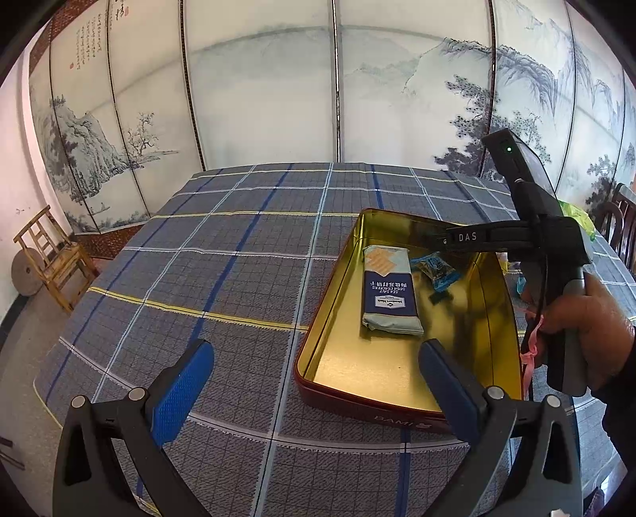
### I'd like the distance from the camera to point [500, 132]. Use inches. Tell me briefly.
Approximately 5.2 inches.

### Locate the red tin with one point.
[330, 286]

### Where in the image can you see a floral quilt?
I can't find the floral quilt in this picture.

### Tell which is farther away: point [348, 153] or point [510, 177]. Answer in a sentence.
Point [348, 153] is the farther one.

